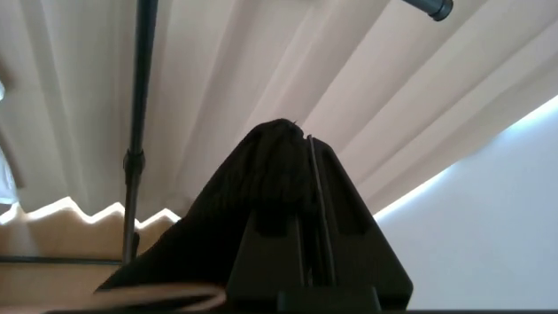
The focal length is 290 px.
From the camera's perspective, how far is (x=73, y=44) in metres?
0.571

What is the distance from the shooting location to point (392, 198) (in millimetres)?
1282

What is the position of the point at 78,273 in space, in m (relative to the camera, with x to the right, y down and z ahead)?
(-0.717, 0.417, 1.025)

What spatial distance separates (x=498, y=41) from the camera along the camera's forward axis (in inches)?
26.96

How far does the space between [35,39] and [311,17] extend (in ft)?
1.880

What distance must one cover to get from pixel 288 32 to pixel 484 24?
17.47 inches

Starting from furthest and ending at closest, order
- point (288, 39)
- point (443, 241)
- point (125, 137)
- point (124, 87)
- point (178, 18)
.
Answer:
1. point (443, 241)
2. point (125, 137)
3. point (124, 87)
4. point (288, 39)
5. point (178, 18)

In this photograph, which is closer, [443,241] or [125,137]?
[125,137]

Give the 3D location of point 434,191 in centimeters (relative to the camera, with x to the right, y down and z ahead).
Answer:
(61.7, 13.5, 113.8)

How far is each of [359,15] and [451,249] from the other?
86.9cm

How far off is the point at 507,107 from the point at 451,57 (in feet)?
1.092

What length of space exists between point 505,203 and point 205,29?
99.6cm

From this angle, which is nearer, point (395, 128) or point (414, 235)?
point (395, 128)

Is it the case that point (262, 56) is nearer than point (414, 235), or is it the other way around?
point (262, 56)

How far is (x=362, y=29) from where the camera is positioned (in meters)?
0.622

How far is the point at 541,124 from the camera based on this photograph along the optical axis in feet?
2.808

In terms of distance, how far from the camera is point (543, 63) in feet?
2.459

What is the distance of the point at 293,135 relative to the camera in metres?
0.109

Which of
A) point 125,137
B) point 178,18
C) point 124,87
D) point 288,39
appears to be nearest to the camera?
point 178,18

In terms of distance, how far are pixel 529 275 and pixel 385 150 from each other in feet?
1.722

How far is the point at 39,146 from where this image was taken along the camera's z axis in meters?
0.838

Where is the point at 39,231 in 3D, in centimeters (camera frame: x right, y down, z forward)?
(-87.9, 27.2, 105.2)

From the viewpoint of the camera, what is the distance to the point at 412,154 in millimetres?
1050
